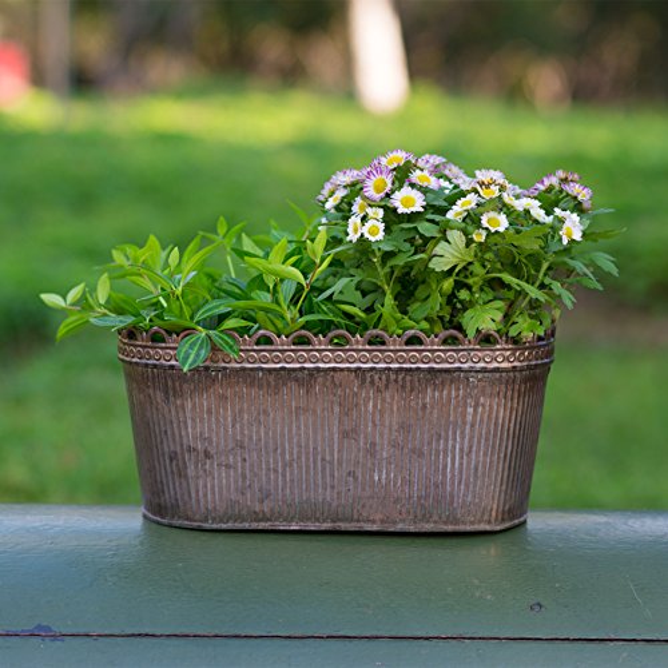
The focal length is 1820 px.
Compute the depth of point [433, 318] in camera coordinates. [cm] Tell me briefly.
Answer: The distance between the lens and point [433, 318] is 125.9 centimetres.
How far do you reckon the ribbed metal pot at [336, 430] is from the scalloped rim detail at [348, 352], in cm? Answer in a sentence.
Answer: A string stretched from the ribbed metal pot at [336, 430] to the scalloped rim detail at [348, 352] would measure 5.8 centimetres.
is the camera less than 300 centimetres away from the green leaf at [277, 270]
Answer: Yes
